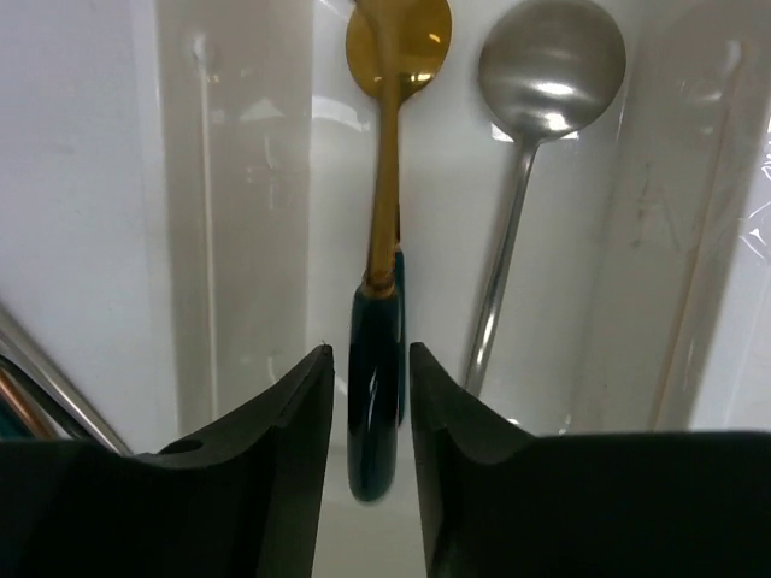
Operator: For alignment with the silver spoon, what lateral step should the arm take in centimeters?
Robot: Right: 6.2 cm.
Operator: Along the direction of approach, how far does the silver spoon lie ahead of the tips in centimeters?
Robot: 8.4 cm.
